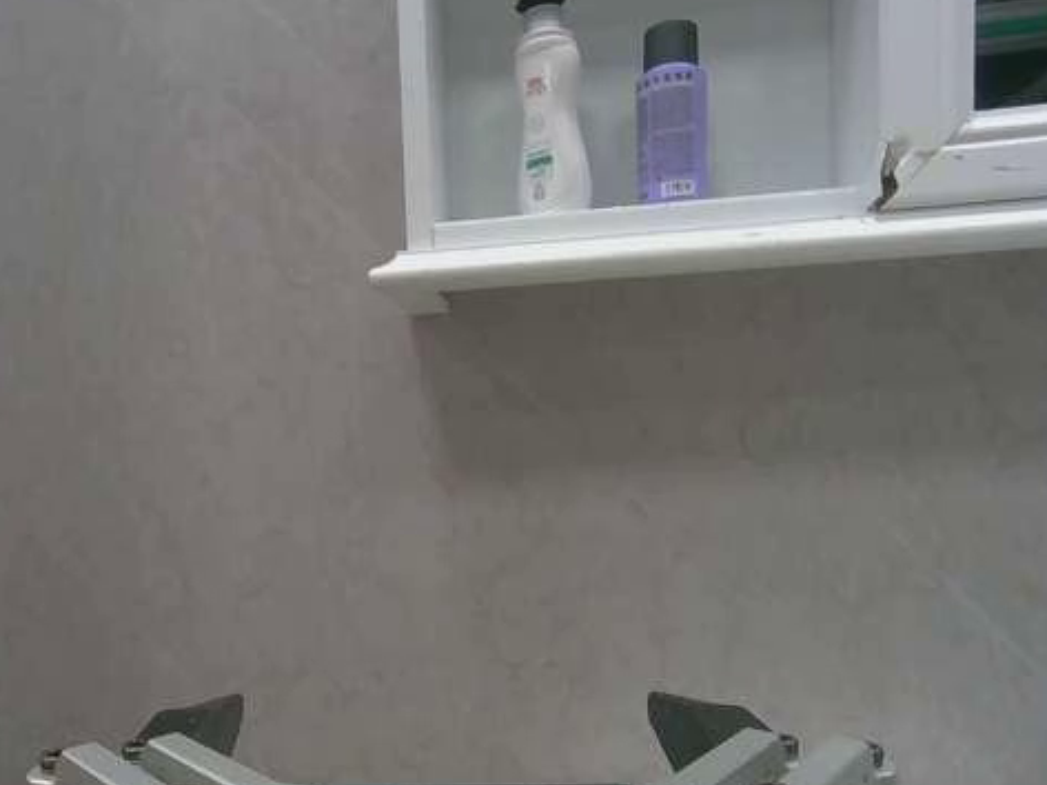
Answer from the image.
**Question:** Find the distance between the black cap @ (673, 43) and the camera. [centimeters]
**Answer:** 55.2 centimeters

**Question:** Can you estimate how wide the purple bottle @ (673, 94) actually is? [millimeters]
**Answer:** 42 millimeters

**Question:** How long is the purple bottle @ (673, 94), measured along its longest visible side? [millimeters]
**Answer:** 116 millimeters

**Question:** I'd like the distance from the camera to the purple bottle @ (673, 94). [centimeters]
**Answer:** 55.0 centimeters

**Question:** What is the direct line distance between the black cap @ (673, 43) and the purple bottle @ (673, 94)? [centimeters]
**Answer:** 3.4 centimeters

